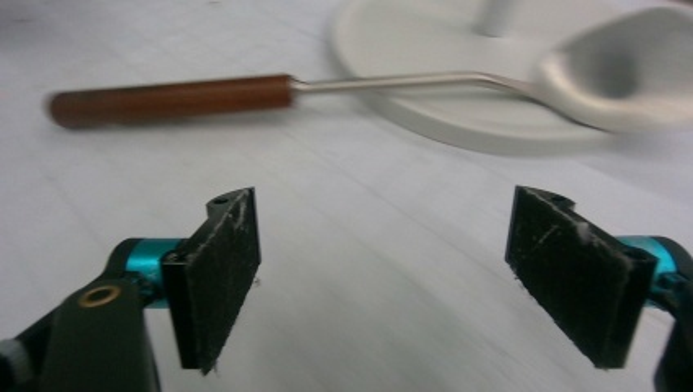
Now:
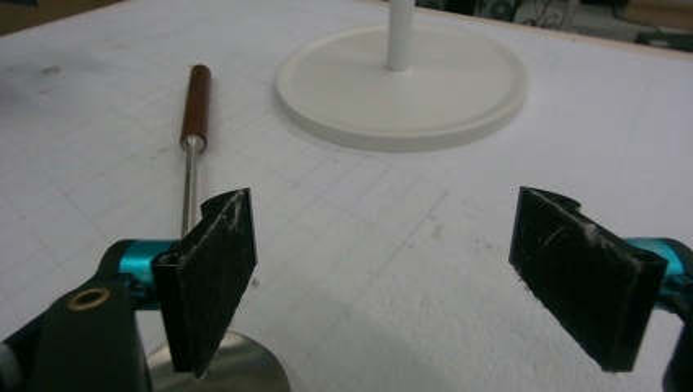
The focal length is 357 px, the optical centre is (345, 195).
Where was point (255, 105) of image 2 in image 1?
[303, 66]
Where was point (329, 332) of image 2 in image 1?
out of view
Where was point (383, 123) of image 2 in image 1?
[485, 112]
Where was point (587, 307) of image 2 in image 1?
on the gripper
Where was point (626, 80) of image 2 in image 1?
out of view
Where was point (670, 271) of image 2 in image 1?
on the gripper
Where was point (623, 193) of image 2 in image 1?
out of view
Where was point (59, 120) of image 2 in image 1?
[44, 63]
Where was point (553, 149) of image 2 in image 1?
out of view
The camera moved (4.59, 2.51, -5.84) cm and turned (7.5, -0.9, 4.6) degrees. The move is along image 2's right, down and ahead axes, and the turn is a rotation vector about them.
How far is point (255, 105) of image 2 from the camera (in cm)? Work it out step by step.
In image 1: (303, 66)
Lens distortion: small
Without the rotation = (303, 66) rotated by (-7.5, 0.9, -4.6) degrees = (302, 120)
Shift in x = 302 - 255 = 47 px
Pixels from centre = 302 - 345 = -43 px
Depth = (focal length × move right - pixels from centre × move ahead) / shift = (357 × 4.59 - (-43) × (-5.84)) / 47 = (1638.63 - 251.12) / 47 = 1387.51 / 47 = 29.5 cm
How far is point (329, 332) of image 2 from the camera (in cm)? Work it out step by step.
In image 1: out of view, so can't triangulate
Depth by eye ≈ 15.1 cm
